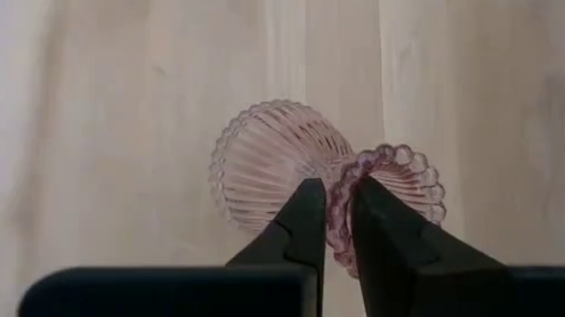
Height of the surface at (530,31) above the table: 0 millimetres
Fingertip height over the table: 103 millimetres
